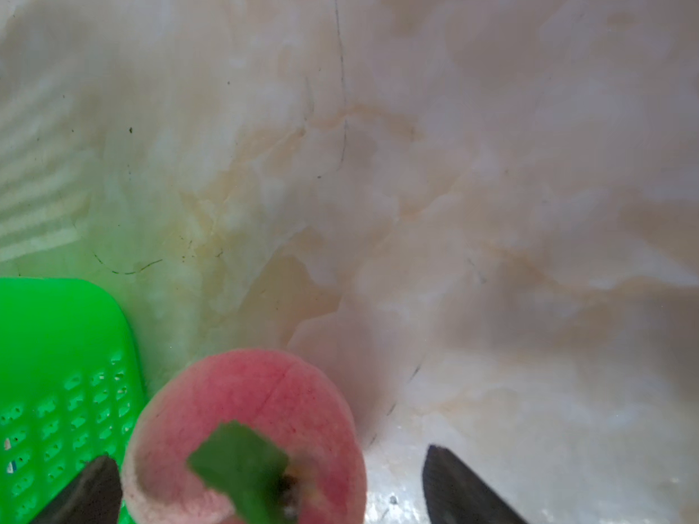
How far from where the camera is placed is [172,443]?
8.6 cm

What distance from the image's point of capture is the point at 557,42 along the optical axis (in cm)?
11.0

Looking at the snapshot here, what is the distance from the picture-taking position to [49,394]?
0.380 feet

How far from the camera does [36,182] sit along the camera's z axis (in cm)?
18.1

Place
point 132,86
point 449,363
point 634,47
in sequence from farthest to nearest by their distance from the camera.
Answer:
point 132,86
point 449,363
point 634,47

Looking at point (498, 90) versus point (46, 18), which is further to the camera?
point (46, 18)

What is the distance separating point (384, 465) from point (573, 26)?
134mm

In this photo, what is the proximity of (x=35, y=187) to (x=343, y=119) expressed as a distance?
0.601 feet

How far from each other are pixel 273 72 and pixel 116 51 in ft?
0.273

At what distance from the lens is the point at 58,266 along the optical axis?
184mm

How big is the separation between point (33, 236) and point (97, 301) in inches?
3.24

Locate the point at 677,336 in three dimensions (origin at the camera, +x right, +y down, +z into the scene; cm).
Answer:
(7.8, 1.7, 11.2)

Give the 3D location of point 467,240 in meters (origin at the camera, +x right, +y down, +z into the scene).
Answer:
(0.033, -0.006, 0.122)

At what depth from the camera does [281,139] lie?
13.5cm

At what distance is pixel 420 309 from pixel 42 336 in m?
0.136

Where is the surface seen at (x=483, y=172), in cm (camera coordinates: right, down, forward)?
(3.6, -2.4, 11.9)

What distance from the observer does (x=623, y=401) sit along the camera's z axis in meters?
0.118

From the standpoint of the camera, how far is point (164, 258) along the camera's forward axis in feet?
0.521

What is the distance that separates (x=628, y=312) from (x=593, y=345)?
0.037 ft

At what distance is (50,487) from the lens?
0.364ft

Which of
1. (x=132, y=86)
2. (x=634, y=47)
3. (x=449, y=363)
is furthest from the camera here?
(x=132, y=86)

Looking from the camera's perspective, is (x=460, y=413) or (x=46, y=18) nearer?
(x=460, y=413)
